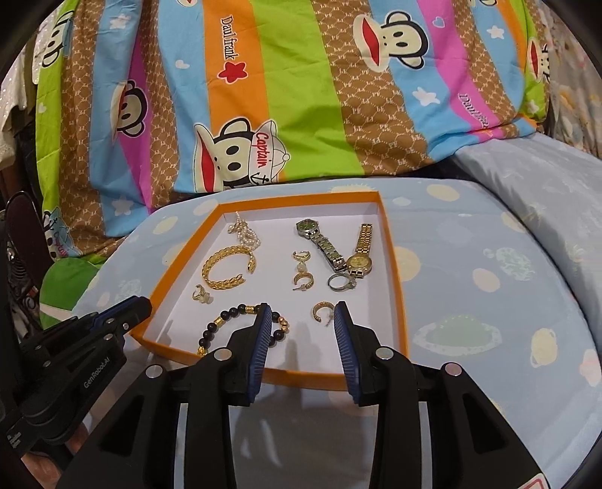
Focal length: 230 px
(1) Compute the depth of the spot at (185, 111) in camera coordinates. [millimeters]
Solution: 408 mm
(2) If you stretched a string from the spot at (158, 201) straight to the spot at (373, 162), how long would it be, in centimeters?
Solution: 51.3 cm
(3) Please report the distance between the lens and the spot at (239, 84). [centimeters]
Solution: 40.3 cm
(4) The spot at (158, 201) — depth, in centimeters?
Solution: 50.3 cm
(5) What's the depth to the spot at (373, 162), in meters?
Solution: 0.415 m
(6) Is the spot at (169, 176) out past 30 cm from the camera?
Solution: Yep
